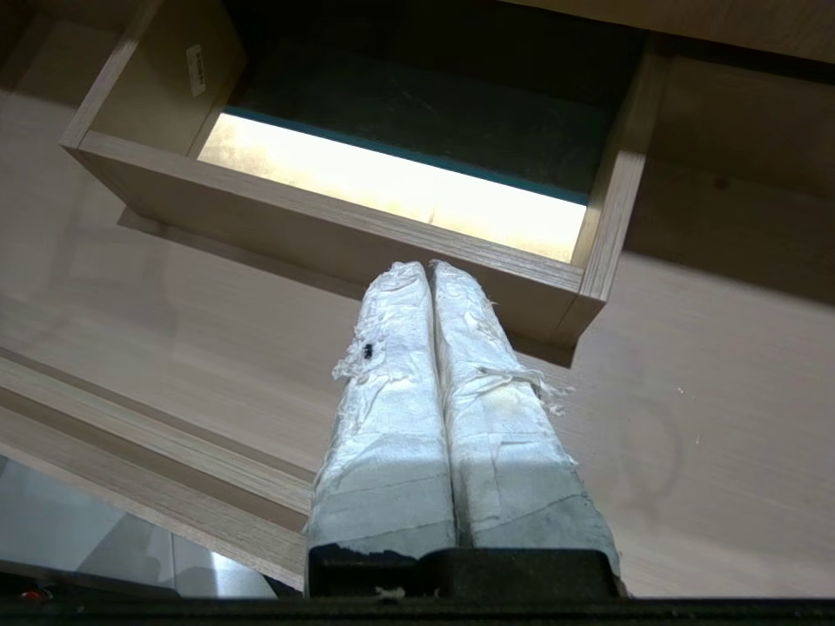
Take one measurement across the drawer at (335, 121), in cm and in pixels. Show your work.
Real span ≈ 40.8 cm
Opposite edges: (109, 60), (631, 203)
Span in pixels = √((631 - 109)² + (203 - 60)²) = 541 px
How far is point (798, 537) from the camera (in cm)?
39.7
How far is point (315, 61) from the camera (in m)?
0.614
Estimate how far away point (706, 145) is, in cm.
46.1
